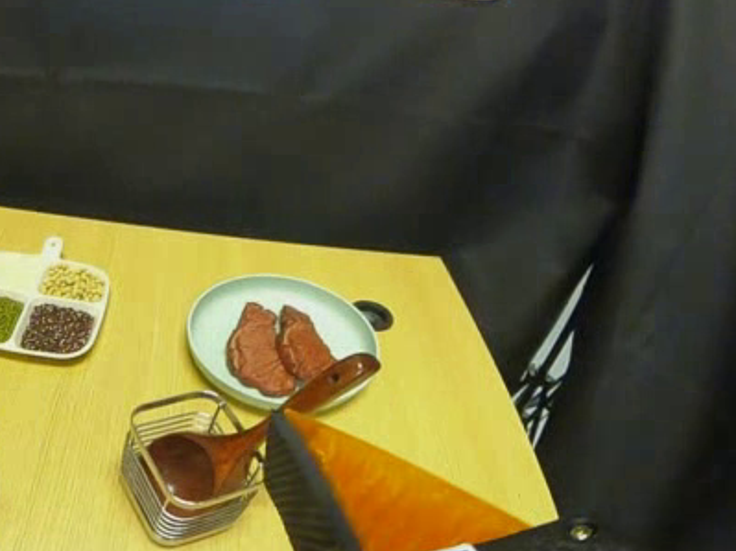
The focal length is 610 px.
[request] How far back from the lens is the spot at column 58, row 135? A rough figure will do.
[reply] ~684 mm.
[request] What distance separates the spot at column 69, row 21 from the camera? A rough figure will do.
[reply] ~595 mm.
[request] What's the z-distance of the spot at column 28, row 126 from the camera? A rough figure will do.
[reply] ~660 mm.
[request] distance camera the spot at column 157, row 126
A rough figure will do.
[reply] ~722 mm.
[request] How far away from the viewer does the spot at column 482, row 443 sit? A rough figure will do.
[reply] ~598 mm.
